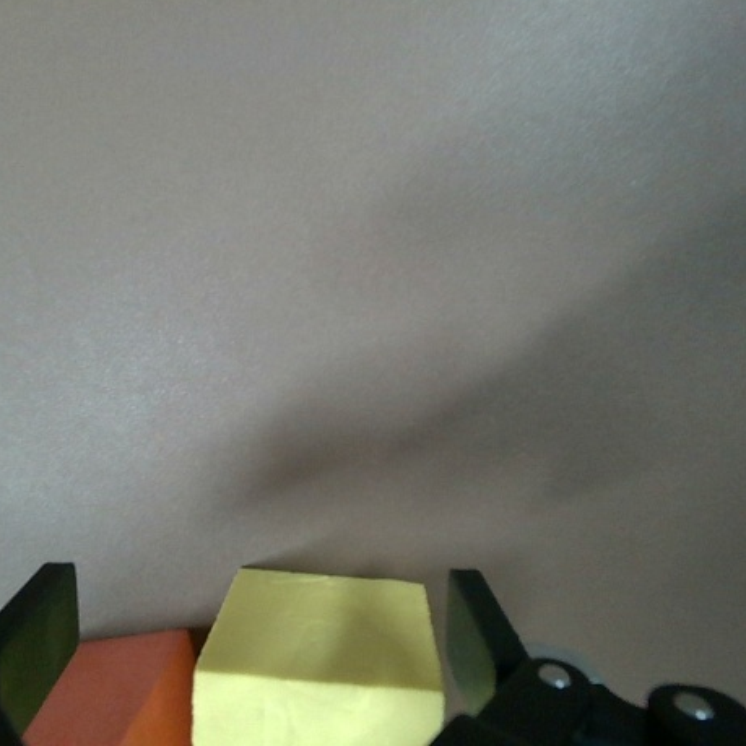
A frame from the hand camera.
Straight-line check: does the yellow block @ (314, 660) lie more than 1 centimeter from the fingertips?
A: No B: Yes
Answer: B
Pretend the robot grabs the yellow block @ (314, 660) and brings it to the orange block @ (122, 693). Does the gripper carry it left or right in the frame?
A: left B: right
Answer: A
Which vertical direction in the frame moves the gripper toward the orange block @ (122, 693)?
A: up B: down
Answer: B
